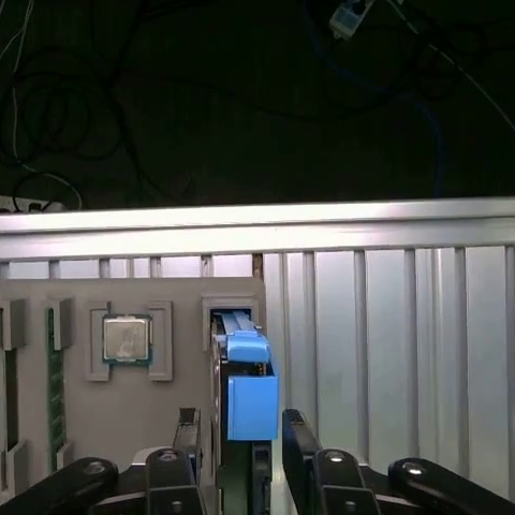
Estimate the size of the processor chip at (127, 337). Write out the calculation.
Physical size ≈ 3.4 cm
Endpoints: (127, 315), (127, 362)
Size in the image = 362 - 315 = 47 px
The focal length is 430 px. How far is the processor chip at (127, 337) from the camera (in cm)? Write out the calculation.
Distance = focal length · physical size / size in the image = 430 · 3.4 / 47 = 31.1 cm
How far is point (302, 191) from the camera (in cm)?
117.4
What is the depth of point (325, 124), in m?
1.170
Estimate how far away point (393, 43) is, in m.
1.159
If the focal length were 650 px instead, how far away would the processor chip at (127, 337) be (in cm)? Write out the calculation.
Distance = focal length · physical size / size in the image = 650 · 3.4 / 47 = 47.0 cm
